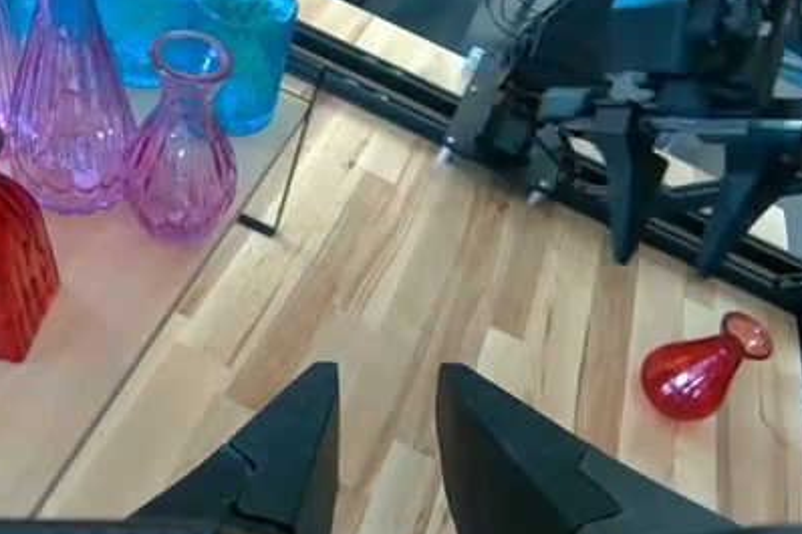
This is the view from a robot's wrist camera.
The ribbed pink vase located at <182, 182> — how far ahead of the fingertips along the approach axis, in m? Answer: 0.228 m
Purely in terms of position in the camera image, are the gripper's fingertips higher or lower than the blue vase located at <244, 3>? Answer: Lower
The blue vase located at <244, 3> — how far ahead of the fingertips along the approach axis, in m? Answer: 0.300 m
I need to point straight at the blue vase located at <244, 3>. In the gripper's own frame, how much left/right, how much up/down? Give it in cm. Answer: Left by 6.3 cm, up by 7.7 cm
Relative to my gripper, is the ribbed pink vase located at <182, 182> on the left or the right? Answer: Left
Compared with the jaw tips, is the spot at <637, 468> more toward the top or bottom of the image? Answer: Bottom
